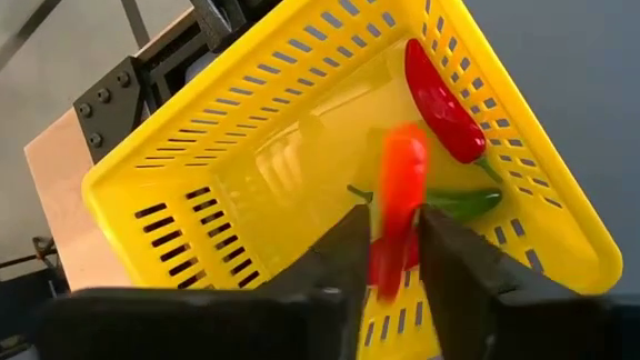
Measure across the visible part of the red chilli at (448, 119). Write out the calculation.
True size ≈ 4.9 cm
Edges: (405, 58), (477, 159)
Apparent size = √((477 - 405)² + (159 - 58)²) = 124 px
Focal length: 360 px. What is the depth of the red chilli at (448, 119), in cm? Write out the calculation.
Distance from the camera = focal length · true size / apparent size = 360 · 4.9 / 124 = 14.2 cm
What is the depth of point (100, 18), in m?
1.425
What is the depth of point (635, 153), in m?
0.129
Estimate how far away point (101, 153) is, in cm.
21.4
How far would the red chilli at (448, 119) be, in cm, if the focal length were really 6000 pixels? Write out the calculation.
Distance from the camera = focal length · true size / apparent size = 6000 · 4.9 / 124 = 237.1 cm
